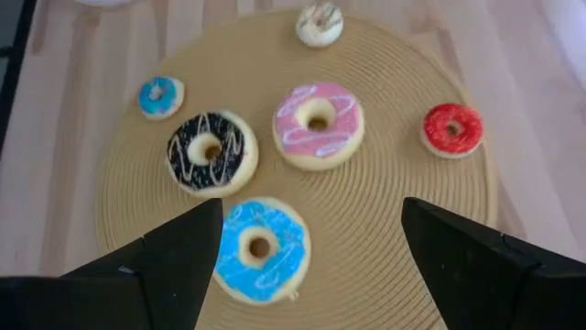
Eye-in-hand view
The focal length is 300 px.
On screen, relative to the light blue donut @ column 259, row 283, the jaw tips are higher.
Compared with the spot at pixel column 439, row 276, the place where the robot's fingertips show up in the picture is higher.
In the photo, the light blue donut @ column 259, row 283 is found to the left of the gripper.
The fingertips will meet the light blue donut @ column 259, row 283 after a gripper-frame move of 34 mm to the left, 101 mm down and 75 mm forward.
